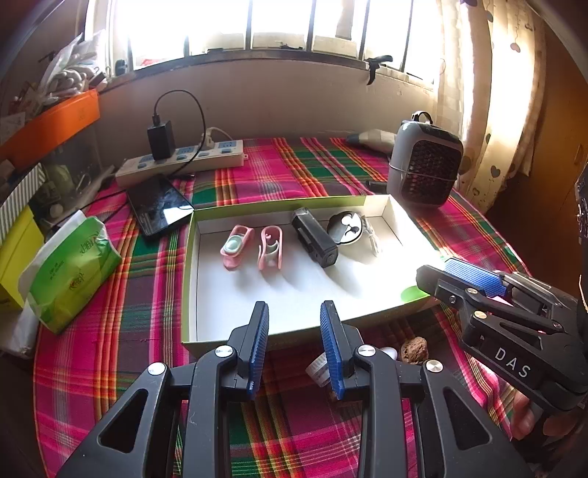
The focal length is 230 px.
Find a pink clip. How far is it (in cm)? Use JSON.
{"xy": [231, 251], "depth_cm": 20.4}
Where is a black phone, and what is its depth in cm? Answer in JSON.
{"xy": [160, 210], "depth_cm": 26.4}
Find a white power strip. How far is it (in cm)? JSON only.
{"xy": [227, 153], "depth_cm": 35.6}
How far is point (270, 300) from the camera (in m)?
0.198
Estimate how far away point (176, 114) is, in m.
0.399
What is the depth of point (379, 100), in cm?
48.5
